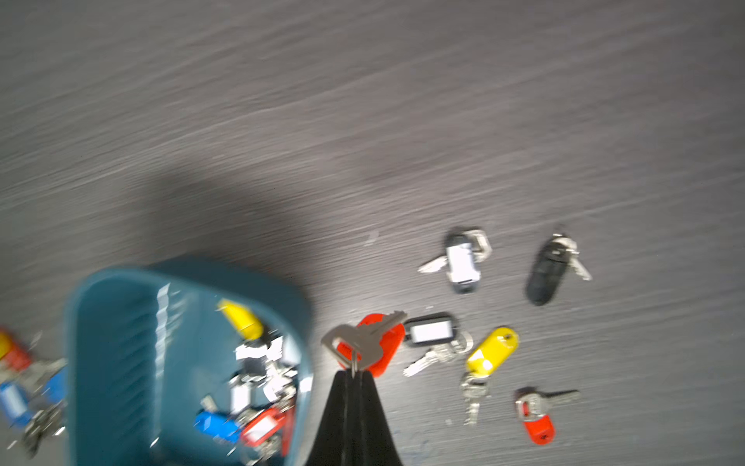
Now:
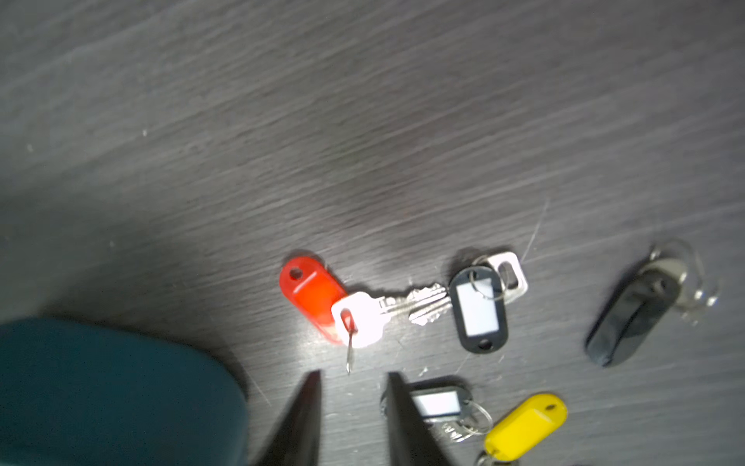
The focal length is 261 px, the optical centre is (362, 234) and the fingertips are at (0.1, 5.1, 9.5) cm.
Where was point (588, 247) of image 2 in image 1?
[522, 230]
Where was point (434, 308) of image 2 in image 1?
[435, 263]
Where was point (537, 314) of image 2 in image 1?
[497, 270]
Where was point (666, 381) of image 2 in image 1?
[575, 320]
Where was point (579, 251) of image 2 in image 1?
[517, 231]
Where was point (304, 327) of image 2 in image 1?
[357, 273]
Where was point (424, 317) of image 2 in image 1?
[429, 269]
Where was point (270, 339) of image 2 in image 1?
[334, 281]
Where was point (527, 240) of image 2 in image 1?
[489, 223]
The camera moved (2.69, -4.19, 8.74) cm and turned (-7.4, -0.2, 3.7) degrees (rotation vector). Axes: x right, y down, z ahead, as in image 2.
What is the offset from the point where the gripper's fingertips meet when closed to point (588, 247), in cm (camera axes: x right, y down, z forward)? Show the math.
Match in image 1: (522, 230)
Lens distortion: small
Corrected for the turn = (522, 230) rotated by (7.4, 0.2, -3.7) degrees = (524, 185)
Shift in x = 524 - 588 = -64 px
Pixels from centre = 524 - 362 = 162 px
Depth = (focal length * move right - pixels from centre * move ahead) / shift = (261 * 2.69 - 162 * 8.74) / (-64) = (702.09 - 1415.88) / (-64) = -713.79 / (-64) = 11.2 cm
Right of the camera = (x - centre x) * depth / focal length = (588 - 362) * 11.2 / 261 = 9.7 cm
Down from the camera = (y - centre y) * depth / focal length = (247 - 234) * 11.2 / 261 = 0.6 cm
Offset = (right, down, depth) - fingertips = (9.7, 0.6, 11.2) - (0.1, 5.1, 9.5) = (9.6, -4.5, 1.7) cm
Between the fingers? no
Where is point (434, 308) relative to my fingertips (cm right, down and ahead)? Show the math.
Match in image 1: (435, 263)
Lens distortion: small
Corrected for the turn = (435, 263) rotated by (7.4, 0.2, -3.7) degrees = (436, 224)
Shift in y = 224 - 308 = -84 px
Pixels from centre = 224 - 234 = -10 px
Depth = (focal length * move down - pixels from centre * move ahead) / shift = (261 * (-4.19) - (-10) * 8.74) / (-84) = (-1093.59 - (-87.4)) / (-84) = -1006.19 / (-84) = 12.0 cm
Right of the camera ≈ 3.3 cm
Down from the camera ≈ 3.1 cm
Offset = (right, down, depth) - fingertips = (3.3, 3.1, 12.0) - (0.1, 5.1, 9.5) = (3.2, -2.0, 2.5) cm
Between the fingers? no
